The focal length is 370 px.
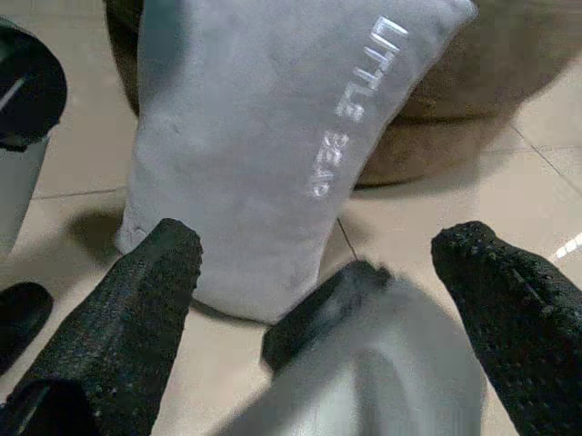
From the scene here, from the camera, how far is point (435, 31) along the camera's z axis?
28.0 cm

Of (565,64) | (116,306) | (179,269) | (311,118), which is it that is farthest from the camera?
(565,64)

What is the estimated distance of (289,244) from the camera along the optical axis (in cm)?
36.9

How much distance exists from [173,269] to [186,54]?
9.58 inches

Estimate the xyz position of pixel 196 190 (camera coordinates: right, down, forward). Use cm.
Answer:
(-8.2, -2.1, 32.9)

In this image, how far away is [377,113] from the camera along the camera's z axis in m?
0.302

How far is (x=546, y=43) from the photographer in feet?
1.426

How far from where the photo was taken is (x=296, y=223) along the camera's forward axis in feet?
1.148

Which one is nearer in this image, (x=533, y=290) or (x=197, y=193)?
(x=533, y=290)

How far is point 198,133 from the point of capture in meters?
0.302

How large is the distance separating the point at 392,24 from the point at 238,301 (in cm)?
30.8

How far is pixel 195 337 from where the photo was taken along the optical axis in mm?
442

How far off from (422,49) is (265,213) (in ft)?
0.606

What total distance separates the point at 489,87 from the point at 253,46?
34.2cm

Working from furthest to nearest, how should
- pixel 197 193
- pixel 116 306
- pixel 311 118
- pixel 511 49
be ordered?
pixel 511 49 → pixel 197 193 → pixel 311 118 → pixel 116 306

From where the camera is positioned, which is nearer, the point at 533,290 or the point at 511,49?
the point at 533,290

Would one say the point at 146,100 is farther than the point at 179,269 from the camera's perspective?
Yes

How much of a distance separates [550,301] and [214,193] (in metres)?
0.287

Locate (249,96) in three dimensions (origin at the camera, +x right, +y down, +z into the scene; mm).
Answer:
(-30, -89, 280)

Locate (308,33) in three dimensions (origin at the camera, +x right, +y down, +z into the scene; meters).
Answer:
(0.013, -0.126, 0.258)

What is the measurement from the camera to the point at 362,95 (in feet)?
0.934

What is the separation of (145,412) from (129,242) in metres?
0.365

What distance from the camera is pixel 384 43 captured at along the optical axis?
0.266 m
